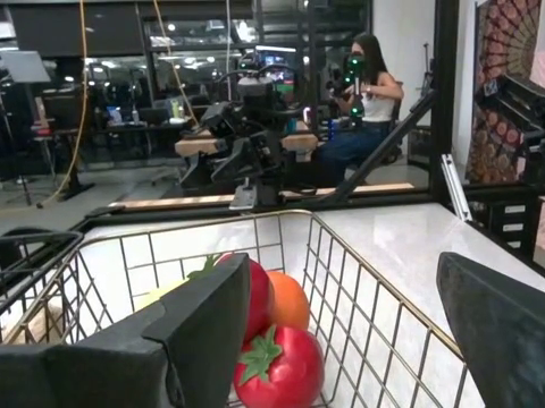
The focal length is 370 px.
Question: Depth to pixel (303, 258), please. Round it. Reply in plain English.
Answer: Close to 56 cm.

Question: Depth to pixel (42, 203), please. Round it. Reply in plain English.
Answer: Close to 394 cm.

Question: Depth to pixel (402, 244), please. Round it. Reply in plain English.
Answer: Close to 58 cm.

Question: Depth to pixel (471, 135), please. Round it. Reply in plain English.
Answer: Close to 340 cm.

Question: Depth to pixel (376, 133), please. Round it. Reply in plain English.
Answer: Close to 244 cm.

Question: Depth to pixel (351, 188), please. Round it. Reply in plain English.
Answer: Close to 77 cm.

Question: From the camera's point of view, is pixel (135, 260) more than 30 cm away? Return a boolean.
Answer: true

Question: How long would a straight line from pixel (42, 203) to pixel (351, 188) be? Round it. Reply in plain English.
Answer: Straight line: 402 cm.

